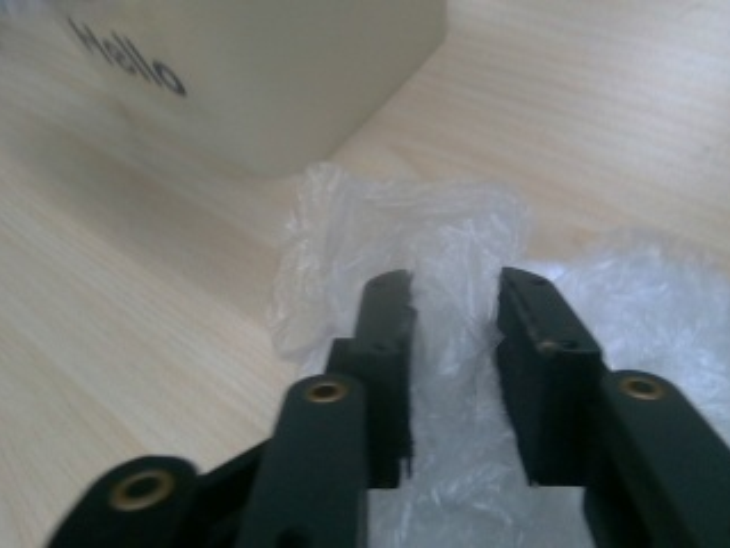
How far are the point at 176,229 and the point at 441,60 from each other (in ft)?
0.495

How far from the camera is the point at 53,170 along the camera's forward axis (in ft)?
0.827

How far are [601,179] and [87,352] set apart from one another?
208 mm

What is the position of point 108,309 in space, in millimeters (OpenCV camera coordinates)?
(-99, 14, 201)

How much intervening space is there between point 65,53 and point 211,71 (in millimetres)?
191

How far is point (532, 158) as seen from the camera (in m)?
0.203

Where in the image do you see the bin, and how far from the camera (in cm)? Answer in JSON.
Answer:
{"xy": [290, 69], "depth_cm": 18.4}

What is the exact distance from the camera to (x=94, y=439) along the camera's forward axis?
0.568 ft

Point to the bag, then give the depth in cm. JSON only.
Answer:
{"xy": [655, 307], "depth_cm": 15.2}

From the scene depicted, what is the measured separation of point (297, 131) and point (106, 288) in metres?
0.099

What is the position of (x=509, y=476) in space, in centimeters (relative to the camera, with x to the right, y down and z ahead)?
(3.3, 4.6, 11.1)

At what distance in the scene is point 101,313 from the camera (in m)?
0.200

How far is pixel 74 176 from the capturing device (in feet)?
0.809

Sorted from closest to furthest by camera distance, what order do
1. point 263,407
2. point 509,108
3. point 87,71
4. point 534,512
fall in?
point 534,512
point 263,407
point 509,108
point 87,71

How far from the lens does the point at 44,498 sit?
16.6 centimetres

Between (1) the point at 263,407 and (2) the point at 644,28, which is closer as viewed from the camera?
(1) the point at 263,407

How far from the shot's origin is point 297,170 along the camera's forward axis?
22.0 cm

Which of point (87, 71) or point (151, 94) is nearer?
point (151, 94)

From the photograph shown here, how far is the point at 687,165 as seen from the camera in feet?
0.616
